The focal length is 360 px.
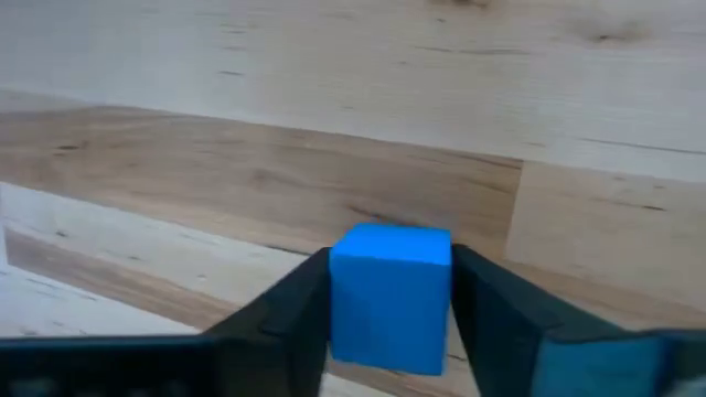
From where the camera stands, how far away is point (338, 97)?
4.43 inches

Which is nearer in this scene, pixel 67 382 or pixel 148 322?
pixel 67 382

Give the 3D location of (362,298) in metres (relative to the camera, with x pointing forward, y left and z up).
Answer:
(0.089, -0.001, -0.024)

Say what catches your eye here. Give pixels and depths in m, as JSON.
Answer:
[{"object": "blue cube", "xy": [391, 292], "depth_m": 0.087}]

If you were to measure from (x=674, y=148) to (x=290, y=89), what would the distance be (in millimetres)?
108

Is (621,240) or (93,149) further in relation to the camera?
(93,149)

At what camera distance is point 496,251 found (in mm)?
106

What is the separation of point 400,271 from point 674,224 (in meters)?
0.072

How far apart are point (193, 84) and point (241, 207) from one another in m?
0.048

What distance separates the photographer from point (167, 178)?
14.0cm

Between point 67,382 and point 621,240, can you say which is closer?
point 67,382

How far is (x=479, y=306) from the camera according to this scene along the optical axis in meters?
0.081

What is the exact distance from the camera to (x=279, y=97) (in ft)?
0.390

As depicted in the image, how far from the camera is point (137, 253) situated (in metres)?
0.153

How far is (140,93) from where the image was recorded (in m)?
0.136

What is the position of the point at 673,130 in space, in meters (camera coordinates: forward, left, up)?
(0.088, -0.078, 0.017)

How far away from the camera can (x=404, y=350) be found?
0.089m

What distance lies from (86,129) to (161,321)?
0.088m
